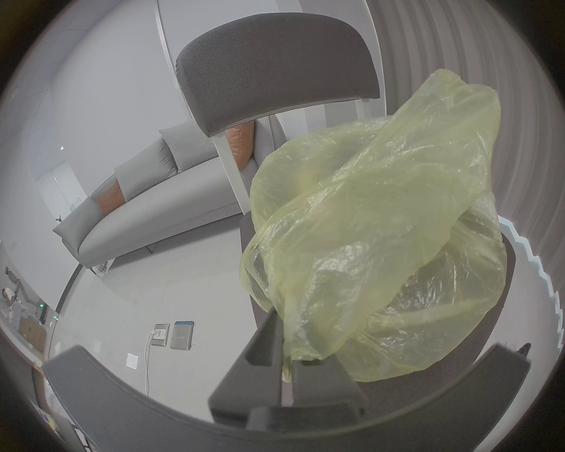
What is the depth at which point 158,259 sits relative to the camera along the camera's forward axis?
3.134 feet

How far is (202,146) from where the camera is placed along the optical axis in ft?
3.30

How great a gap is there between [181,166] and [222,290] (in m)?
1.06

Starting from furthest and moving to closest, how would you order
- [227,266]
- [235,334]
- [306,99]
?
[227,266] → [235,334] → [306,99]

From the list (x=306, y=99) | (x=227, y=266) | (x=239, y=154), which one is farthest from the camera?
(x=227, y=266)

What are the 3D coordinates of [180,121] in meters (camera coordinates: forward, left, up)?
(1.078, 0.957, 0.987)

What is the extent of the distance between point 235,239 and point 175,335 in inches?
24.56

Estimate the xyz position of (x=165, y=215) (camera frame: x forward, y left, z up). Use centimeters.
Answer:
(79.4, 72.6, 7.4)

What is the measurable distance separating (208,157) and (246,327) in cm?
118.3

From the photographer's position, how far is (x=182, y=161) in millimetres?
1046

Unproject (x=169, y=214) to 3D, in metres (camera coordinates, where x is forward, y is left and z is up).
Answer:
(0.799, 0.691, 0.077)

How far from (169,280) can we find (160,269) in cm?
18.3

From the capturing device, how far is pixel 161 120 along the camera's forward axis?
1008 mm

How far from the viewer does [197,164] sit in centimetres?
108.5

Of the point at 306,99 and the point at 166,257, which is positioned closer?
the point at 306,99

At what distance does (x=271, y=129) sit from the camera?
25.52 inches

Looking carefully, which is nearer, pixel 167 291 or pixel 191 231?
pixel 167 291

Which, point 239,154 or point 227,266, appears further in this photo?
point 227,266

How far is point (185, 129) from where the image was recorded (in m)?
0.91

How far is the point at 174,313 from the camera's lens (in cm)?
60.7

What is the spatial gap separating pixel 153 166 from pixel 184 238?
27.42 inches

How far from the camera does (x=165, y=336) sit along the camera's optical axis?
51.4cm

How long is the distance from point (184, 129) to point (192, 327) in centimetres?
130.2
